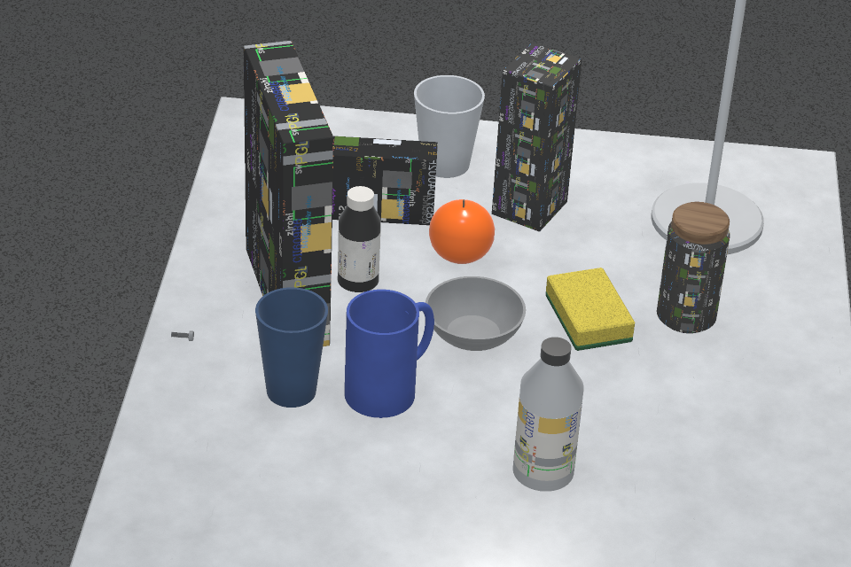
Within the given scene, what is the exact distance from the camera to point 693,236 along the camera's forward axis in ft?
7.598

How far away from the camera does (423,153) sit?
249.5cm

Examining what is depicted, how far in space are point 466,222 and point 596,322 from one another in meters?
0.197

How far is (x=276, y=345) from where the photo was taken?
7.258 feet

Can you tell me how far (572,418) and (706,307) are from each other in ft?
1.022

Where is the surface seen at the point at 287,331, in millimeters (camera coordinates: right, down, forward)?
(-143, 50, 2196)

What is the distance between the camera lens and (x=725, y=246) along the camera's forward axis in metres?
2.336

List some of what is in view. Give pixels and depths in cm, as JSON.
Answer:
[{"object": "bottle", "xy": [548, 419], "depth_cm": 212.6}, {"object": "cup", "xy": [449, 120], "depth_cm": 255.5}]

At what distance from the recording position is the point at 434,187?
98.72 inches

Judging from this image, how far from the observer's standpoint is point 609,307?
2.386 metres

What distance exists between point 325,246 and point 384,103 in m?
1.860

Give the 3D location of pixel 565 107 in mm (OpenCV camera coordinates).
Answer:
(163, -205, 2471)

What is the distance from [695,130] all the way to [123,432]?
6.803ft

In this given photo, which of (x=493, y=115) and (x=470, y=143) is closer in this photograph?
(x=470, y=143)

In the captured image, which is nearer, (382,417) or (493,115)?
(382,417)

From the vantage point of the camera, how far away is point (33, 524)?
316.2cm

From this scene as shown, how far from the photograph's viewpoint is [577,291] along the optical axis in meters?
2.408

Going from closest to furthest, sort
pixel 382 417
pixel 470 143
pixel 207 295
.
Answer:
1. pixel 382 417
2. pixel 207 295
3. pixel 470 143
